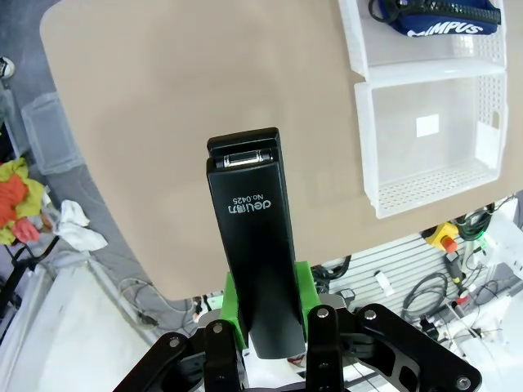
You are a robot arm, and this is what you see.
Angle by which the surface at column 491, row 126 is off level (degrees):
84
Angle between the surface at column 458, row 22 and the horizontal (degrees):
70
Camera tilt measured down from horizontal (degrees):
61
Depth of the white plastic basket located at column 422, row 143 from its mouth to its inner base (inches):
3
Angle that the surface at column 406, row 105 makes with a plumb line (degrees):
90
